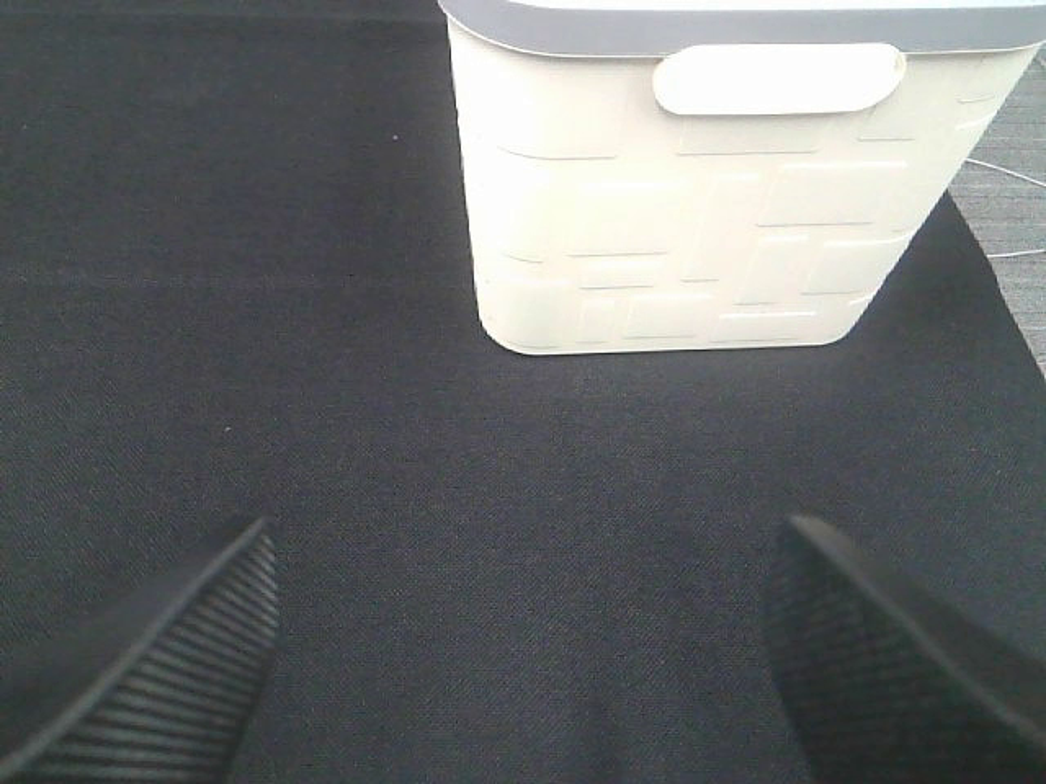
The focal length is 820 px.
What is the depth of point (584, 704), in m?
0.311
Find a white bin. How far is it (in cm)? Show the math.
Location: (701, 180)
Edges: (464, 178), (953, 178)
Size in pixels = 953 − 464 = 489 px
True size ≈ 19.4 cm
Distance from the camera = focal length × true size ÷ size in pixels = 820 × 19.4 ÷ 489 = 32.5 cm
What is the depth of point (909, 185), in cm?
32.9
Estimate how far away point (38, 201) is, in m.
0.462
